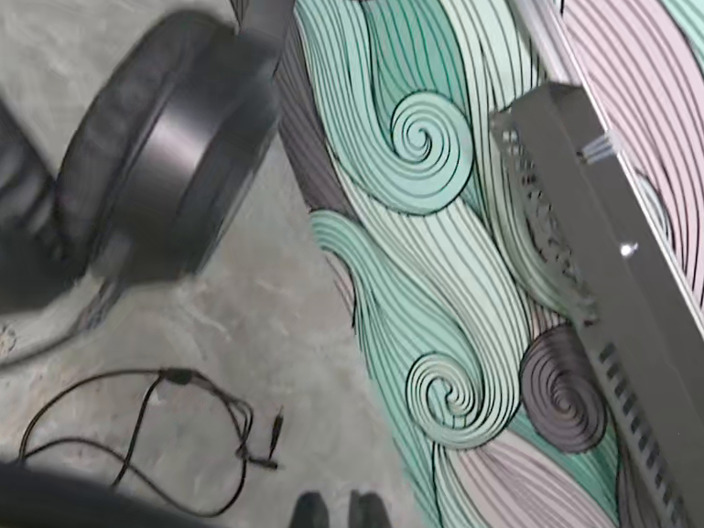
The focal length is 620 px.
<question>Tell me if point (595,476) is nearer to the camera than 160 centimetres.</question>
<answer>Yep.</answer>
<question>Tell me if point (273,311) is nearer to the camera than 120 centimetres.</question>
<answer>Yep.</answer>
<question>Tell me if point (568,226) is nearer to the camera than 100 centimetres.</question>
<answer>Yep.</answer>
<question>Tell me if point (472,161) is nearer to the camera than 47 centimetres.</question>
<answer>Nope.</answer>
<question>Tell me if point (211,394) is nearer to the camera than 37 centimetres.</question>
<answer>Nope.</answer>
<question>Tell me if point (682,242) is nearer to the camera than 100 centimetres.</question>
<answer>Yep.</answer>
